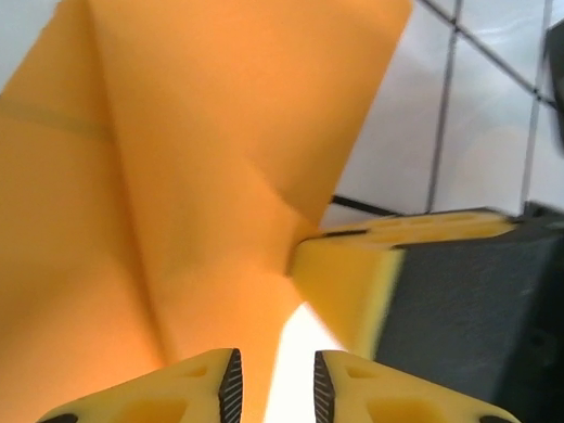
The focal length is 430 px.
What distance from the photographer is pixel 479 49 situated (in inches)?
9.02

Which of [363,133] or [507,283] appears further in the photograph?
[363,133]

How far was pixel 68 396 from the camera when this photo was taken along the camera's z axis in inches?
4.30

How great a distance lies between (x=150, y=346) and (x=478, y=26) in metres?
0.22

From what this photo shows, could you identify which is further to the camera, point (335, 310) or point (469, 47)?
point (469, 47)

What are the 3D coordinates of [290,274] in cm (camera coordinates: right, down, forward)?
(0.3, 2.2, 14.9)

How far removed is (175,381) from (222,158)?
75 mm

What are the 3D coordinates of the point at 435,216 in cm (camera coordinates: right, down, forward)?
(5.3, 0.2, 15.0)

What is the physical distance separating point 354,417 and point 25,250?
8.5 cm

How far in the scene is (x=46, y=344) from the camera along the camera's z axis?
0.10 meters

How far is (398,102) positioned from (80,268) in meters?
0.14

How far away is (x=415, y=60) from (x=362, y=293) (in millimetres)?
127

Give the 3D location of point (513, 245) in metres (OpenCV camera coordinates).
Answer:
(0.055, 0.008, 0.102)

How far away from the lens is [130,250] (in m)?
0.12

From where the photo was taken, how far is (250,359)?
0.14 metres

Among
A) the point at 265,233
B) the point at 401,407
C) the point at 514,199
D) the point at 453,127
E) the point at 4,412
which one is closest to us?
the point at 401,407

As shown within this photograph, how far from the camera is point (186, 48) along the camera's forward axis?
0.12m

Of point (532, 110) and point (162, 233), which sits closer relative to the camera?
point (162, 233)

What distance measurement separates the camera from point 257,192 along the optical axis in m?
0.14

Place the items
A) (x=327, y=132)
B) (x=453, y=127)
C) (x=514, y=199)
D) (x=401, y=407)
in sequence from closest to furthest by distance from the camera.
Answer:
(x=401, y=407)
(x=327, y=132)
(x=453, y=127)
(x=514, y=199)

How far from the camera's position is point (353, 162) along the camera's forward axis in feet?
0.56

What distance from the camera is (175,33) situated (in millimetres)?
123

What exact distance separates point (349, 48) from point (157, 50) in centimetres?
8.0
